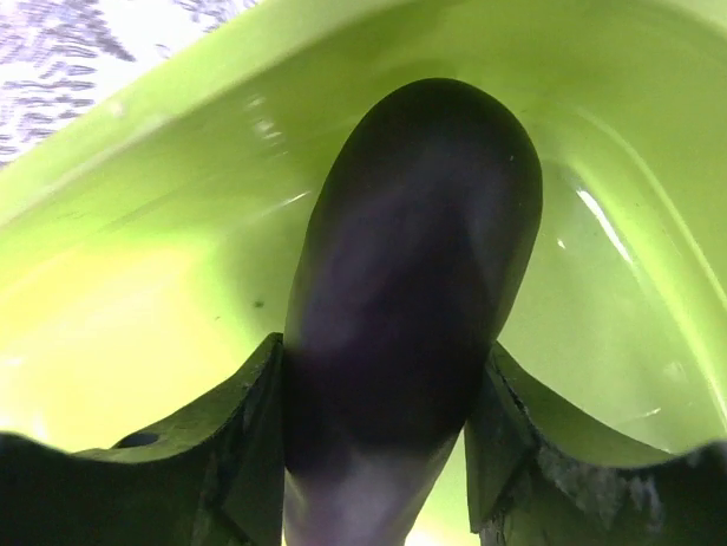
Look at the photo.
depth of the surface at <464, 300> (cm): 10.7
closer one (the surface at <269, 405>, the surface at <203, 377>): surface at <269, 405>
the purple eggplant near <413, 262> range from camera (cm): 10.4
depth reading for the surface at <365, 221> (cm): 10.5
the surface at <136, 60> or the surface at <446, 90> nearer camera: surface at <446, 90>
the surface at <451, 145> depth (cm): 10.2
